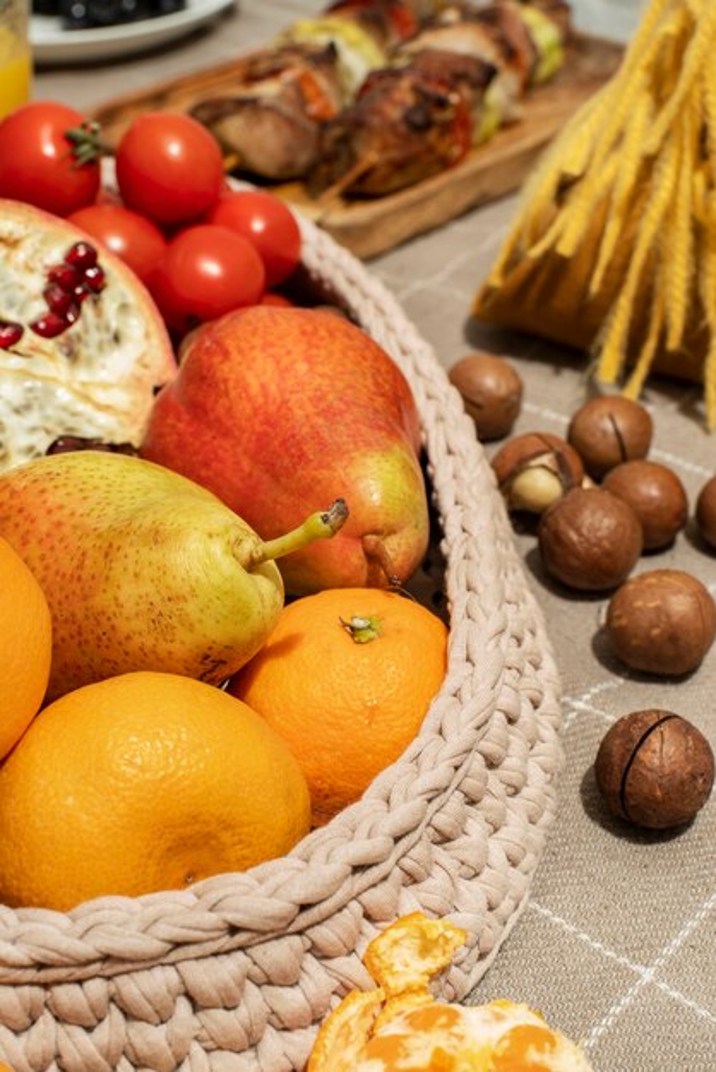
the pear stem at 304,533 width (real)	4 millimeters
the pear stem at 304,533 tip-to-tip length	25 millimeters
true width of the orange at 346,685	55 millimeters
the cherry tomato at 206,276 physical width	32 millimeters
the cherry tomato at 206,276 observed depth	606 millimeters
